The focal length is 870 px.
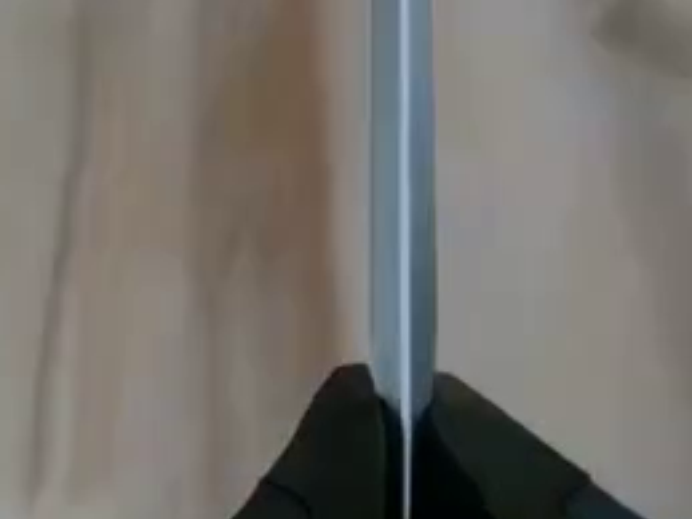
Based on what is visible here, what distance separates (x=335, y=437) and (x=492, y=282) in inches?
4.22

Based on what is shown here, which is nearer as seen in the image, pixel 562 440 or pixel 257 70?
pixel 562 440

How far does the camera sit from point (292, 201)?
0.193m

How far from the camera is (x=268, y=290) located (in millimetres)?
180

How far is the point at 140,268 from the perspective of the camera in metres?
0.181

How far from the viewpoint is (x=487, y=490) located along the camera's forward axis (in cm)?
7.3

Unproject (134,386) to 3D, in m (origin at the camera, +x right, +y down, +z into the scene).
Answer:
(-0.041, 0.025, 0.167)

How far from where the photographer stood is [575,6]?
232mm

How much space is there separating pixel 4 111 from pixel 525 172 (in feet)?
0.402

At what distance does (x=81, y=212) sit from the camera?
187 millimetres

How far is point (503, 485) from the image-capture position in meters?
0.074

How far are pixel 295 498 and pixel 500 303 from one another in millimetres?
118

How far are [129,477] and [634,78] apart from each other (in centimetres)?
15.4

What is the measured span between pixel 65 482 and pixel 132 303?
0.038 metres

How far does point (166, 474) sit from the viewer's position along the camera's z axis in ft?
0.518

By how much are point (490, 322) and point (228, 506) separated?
65mm

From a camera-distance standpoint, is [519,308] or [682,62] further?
[682,62]

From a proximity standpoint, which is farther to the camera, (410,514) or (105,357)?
(105,357)

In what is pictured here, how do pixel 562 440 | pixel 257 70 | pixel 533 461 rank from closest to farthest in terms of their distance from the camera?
pixel 533 461, pixel 562 440, pixel 257 70

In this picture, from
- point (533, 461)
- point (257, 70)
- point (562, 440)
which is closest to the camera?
point (533, 461)

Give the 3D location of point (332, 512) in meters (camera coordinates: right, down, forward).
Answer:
(-0.001, 0.020, 0.068)

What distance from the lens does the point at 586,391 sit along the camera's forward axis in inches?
6.79

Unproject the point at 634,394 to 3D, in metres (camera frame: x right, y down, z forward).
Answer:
(0.057, 0.027, 0.173)
